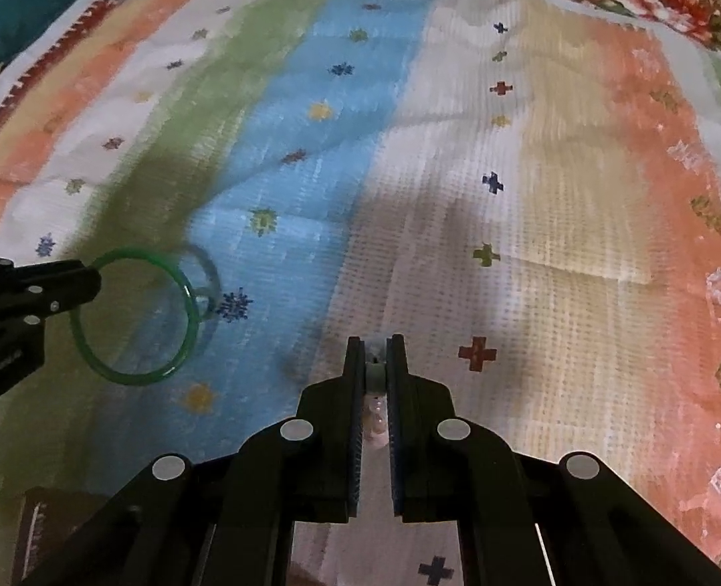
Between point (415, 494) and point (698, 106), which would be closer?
point (415, 494)

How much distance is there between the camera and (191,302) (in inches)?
9.22

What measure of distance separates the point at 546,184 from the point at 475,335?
0.122 m

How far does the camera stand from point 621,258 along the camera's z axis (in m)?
0.226

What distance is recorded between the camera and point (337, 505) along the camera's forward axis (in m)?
0.070

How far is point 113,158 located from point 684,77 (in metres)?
0.608

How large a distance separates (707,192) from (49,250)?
54.3 cm

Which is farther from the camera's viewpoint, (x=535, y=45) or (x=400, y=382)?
(x=535, y=45)

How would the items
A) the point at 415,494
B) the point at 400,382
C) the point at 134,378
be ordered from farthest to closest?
the point at 134,378 → the point at 400,382 → the point at 415,494

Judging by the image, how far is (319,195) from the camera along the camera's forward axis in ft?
0.861

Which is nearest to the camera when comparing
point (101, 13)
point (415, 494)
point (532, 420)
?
point (415, 494)

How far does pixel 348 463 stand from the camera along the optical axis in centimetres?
7.7

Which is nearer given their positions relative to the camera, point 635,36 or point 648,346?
point 648,346

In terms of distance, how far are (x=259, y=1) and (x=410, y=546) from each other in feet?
1.815

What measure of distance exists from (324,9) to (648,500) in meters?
0.525

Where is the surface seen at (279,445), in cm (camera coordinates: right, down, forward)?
(-1.6, 3.1, 7.8)

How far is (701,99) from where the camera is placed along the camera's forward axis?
11.88 inches

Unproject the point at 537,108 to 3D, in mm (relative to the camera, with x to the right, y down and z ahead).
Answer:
(143, -147, 287)

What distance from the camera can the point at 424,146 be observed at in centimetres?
27.1

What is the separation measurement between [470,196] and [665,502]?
227 mm

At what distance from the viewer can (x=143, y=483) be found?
63 millimetres

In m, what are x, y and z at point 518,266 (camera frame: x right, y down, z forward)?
(0.092, -0.014, 0.228)

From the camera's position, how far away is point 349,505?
7.1 cm
